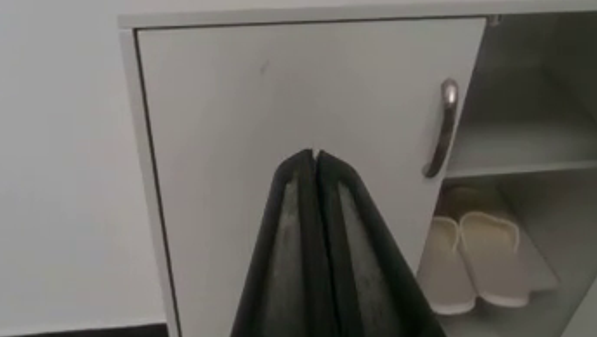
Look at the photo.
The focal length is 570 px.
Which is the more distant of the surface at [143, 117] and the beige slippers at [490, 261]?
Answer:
the beige slippers at [490, 261]
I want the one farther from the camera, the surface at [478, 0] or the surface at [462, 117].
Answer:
the surface at [462, 117]
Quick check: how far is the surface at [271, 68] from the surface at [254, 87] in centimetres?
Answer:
approx. 2 centimetres
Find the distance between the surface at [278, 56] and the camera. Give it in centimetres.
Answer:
approx. 44 centimetres
